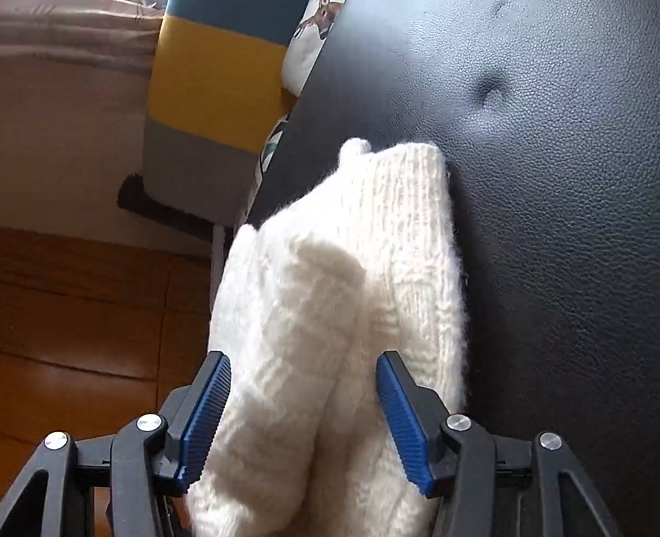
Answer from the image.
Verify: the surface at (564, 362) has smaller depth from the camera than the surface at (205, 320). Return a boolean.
True
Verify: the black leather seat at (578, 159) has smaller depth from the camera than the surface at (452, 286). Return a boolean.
True
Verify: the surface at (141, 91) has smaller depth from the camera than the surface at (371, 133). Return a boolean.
False
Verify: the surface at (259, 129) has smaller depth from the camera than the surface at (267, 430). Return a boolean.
False
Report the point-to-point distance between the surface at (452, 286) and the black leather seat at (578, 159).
Roughly 73 mm.
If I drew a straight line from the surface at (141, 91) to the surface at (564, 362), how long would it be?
Roughly 1469 mm.
